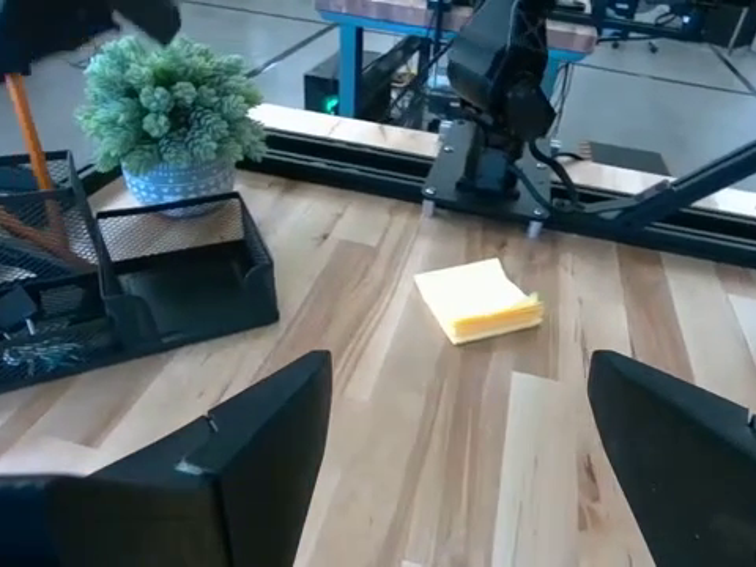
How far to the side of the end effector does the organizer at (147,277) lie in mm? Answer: 229 millimetres left, roughly.
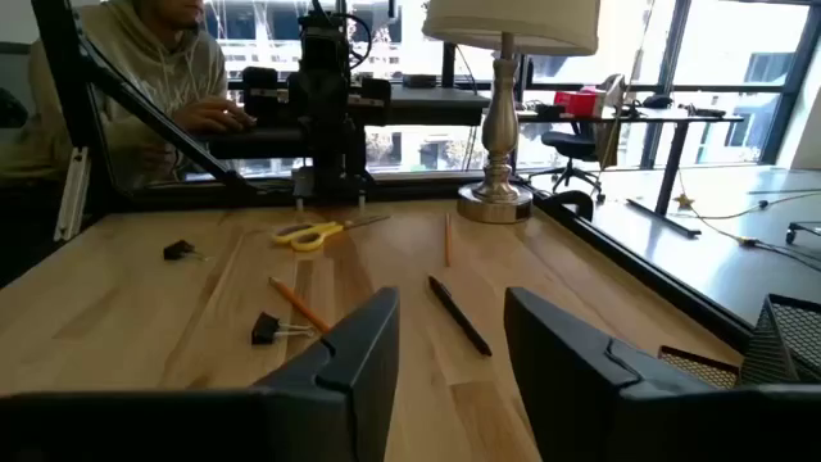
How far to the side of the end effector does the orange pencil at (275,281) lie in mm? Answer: 173 millimetres left, roughly.
